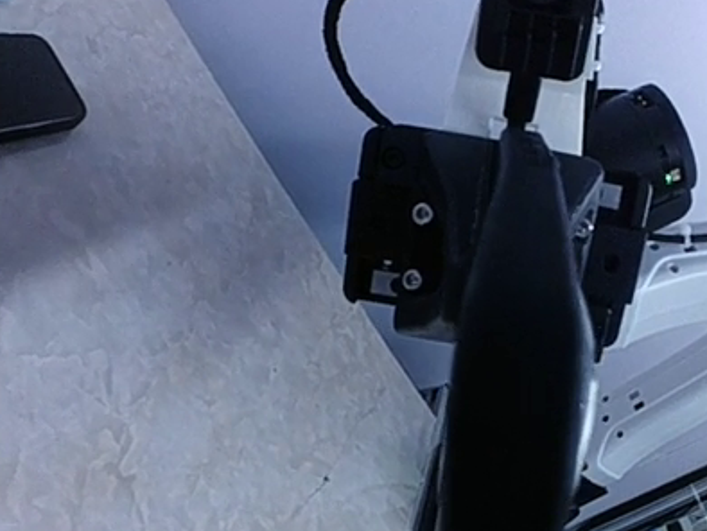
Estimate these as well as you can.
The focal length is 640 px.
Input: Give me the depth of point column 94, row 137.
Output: Roughly 405 millimeters.
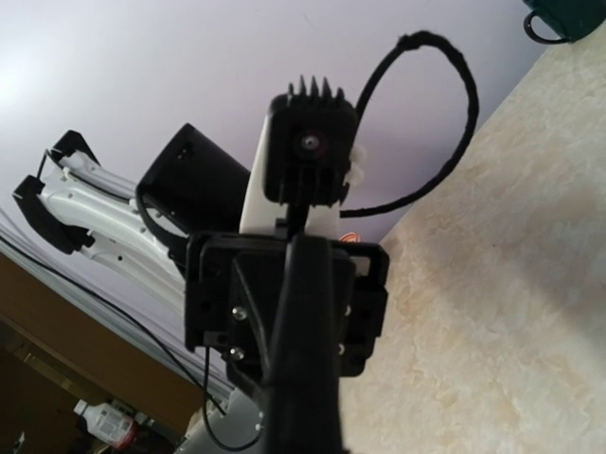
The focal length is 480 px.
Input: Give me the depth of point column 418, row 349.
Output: Roughly 472 millimeters.
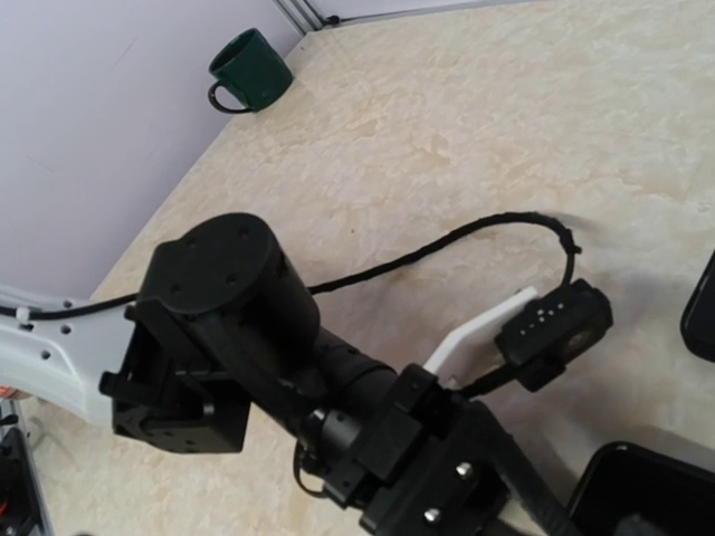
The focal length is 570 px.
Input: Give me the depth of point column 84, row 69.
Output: Roughly 725 millimeters.
